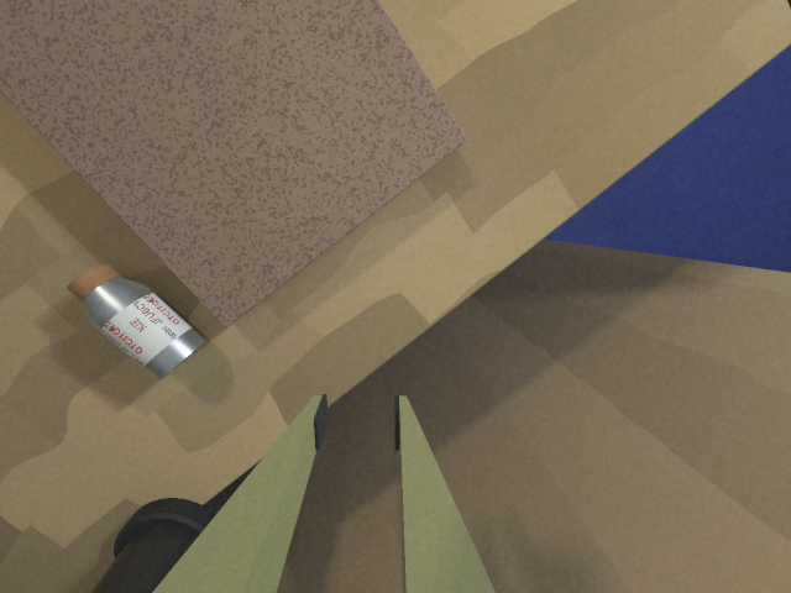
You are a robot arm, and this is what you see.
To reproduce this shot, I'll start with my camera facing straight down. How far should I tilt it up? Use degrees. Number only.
14

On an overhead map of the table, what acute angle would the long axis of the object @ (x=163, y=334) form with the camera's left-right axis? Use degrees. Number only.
50

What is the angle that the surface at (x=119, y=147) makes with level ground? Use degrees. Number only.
0

